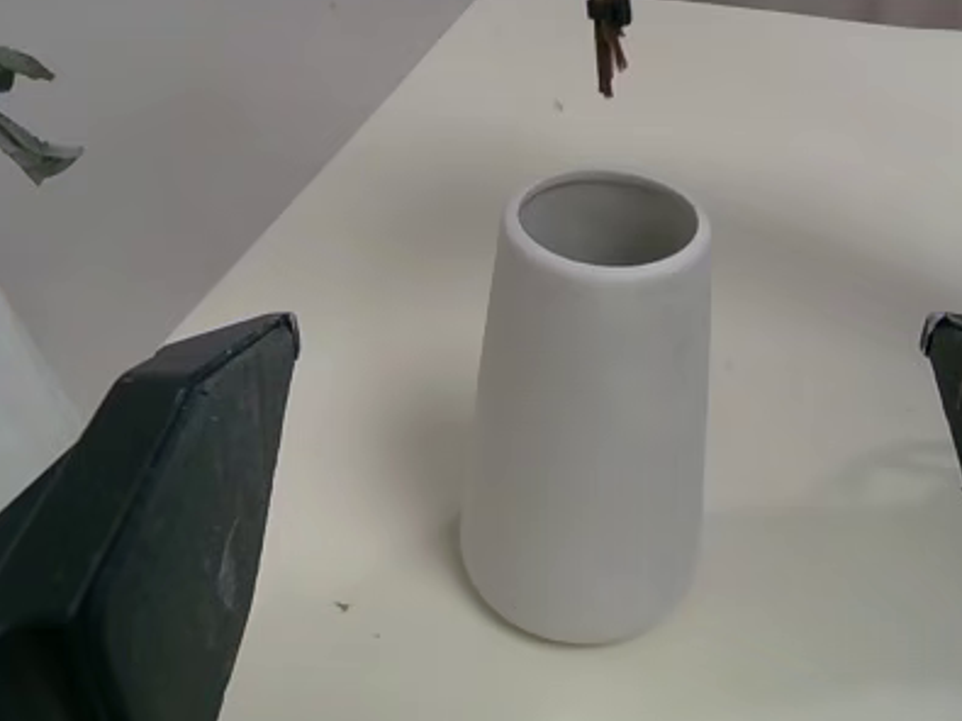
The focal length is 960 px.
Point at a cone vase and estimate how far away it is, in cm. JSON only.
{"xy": [590, 405], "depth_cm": 25.2}
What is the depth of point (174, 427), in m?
0.071
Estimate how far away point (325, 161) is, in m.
0.544
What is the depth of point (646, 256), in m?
0.274
